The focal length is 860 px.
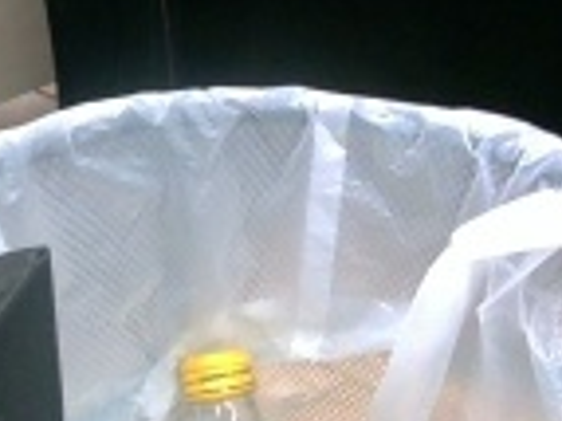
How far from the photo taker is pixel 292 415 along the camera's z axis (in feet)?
1.11

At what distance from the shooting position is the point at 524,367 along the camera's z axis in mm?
267

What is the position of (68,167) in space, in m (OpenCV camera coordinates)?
(-0.066, -0.013, 0.266)

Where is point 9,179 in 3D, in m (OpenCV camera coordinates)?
(-0.079, -0.009, 0.250)

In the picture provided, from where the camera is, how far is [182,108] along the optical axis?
282 mm

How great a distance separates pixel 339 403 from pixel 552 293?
112 millimetres

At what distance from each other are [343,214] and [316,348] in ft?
0.19

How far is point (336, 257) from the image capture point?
309 mm

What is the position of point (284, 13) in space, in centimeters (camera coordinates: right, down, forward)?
(0.7, -35.1, 154.4)

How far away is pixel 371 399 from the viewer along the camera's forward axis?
0.33 metres

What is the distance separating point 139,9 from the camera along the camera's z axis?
5.275ft

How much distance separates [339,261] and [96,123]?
100mm

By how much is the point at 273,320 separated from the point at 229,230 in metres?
0.04

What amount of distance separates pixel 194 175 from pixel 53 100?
174.4cm

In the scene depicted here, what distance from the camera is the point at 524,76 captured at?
1268 mm

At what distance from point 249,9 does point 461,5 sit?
1.464 ft

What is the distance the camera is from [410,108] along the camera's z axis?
289 mm

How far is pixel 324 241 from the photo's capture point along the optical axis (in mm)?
307
